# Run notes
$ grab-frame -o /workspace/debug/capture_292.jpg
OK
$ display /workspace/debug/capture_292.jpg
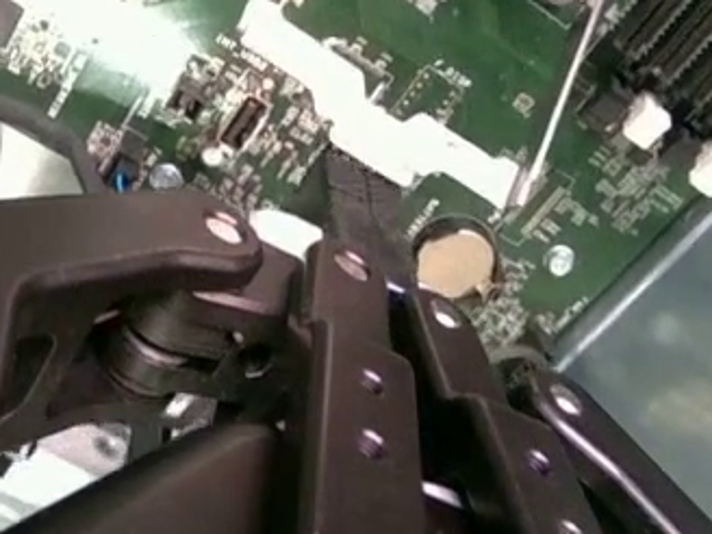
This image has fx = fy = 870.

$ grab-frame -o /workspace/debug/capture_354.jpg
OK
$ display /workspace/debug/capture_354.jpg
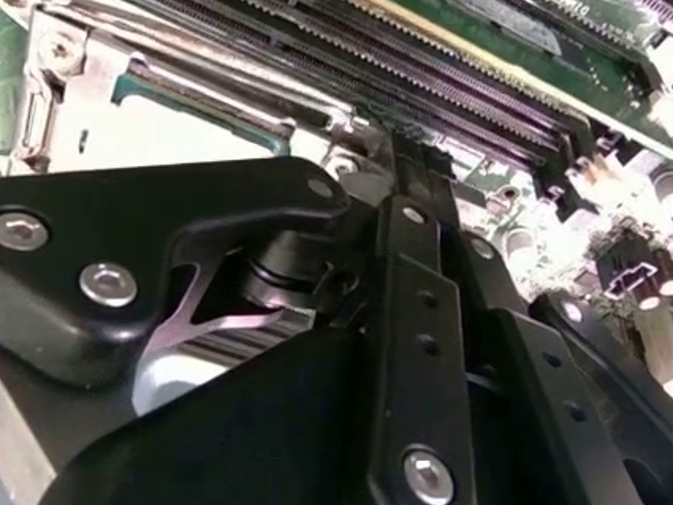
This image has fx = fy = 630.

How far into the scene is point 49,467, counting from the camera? 65 millimetres.
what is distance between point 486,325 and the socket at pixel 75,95 105 millimetres.
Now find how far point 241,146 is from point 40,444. 95 millimetres.
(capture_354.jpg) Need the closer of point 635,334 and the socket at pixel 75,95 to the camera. The socket at pixel 75,95.
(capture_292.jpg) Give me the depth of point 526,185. 211 millimetres.
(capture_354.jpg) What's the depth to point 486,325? 100 millimetres.
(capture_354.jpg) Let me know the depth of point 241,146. 150 millimetres.
